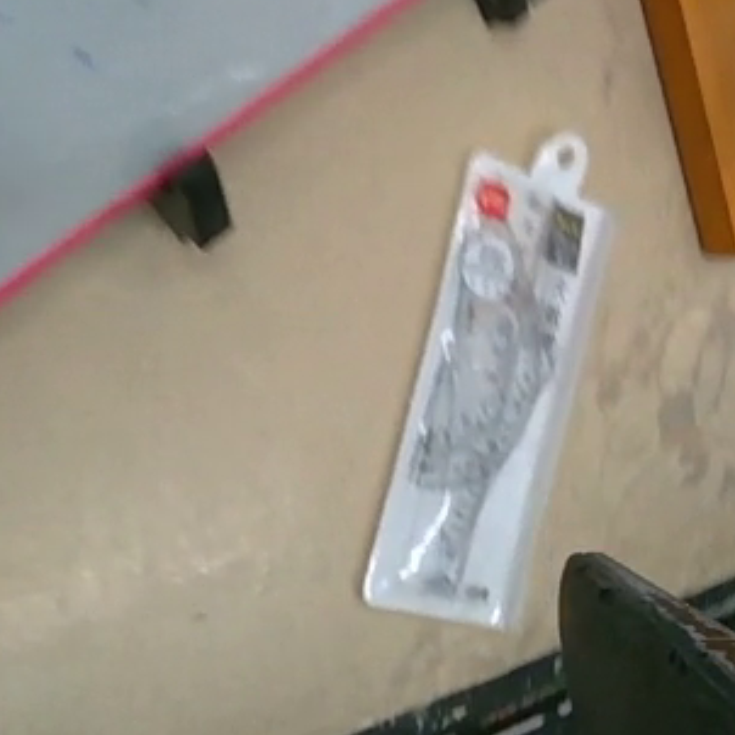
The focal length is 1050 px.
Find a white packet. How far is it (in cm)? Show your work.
Location: (509, 327)
Opposite edges: (436, 617), (558, 138)
Apparent size = √((558 - 436)² + (617 - 138)²) = 494 px
Real size ≈ 19.5 cm
Distance = focal length × real size / apparent size = 1050 × 19.5 / 494 = 41.4 cm
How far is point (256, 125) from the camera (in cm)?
34.8
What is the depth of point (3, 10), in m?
0.209
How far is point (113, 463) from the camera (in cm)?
33.3
